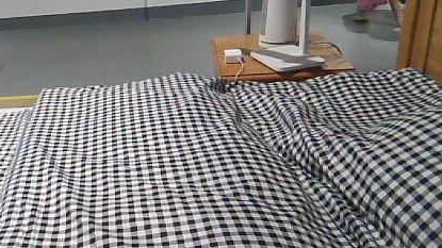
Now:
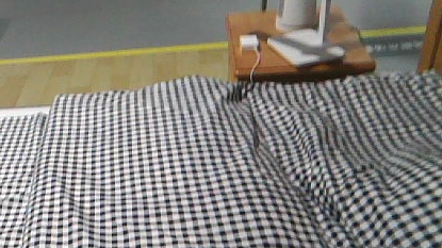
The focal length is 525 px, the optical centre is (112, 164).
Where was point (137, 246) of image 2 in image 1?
[117, 192]
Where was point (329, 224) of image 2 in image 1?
[311, 181]
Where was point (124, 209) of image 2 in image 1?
[105, 166]
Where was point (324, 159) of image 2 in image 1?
[305, 126]
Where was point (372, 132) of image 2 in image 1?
[352, 114]
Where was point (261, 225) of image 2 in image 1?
[241, 172]
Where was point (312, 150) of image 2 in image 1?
[293, 121]
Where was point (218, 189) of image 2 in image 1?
[200, 148]
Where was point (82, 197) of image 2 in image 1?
[63, 160]
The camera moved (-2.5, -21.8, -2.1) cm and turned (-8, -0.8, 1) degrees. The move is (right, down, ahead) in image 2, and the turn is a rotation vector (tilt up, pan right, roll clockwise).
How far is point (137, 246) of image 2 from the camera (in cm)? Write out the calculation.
In image 1: (117, 192)
Lens distortion: small
With the camera's turn undone = (117, 192) rotated by (8, 0.8, -1) degrees = (124, 118)
Disparity in y = 118 - 246 = -128 px
Pixels from centre = 118 - 164 = -46 px
Depth = (focal length * move down - pixels from centre * move ahead) / disparity = (525 * (-21.8) - (-46) * (-2.1)) / (-128) = (-11445 - 96.6) / (-128) = -11541.6 / (-128) = 90.2 cm
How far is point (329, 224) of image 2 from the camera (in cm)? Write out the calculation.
In image 1: (311, 181)
Lens distortion: small
With the camera's turn undone = (311, 181) rotated by (8, 0.8, -1) degrees = (320, 104)
Disparity in y = 104 - 224 = -120 px
Pixels from centre = 104 - 164 = -60 px
Depth = (focal length * move down - pixels from centre * move ahead) / disparity = (525 * (-21.8) - (-60) * (-2.1)) / (-120) = (-11445 - 126) / (-120) = -11571 / (-120) = 96.4 cm
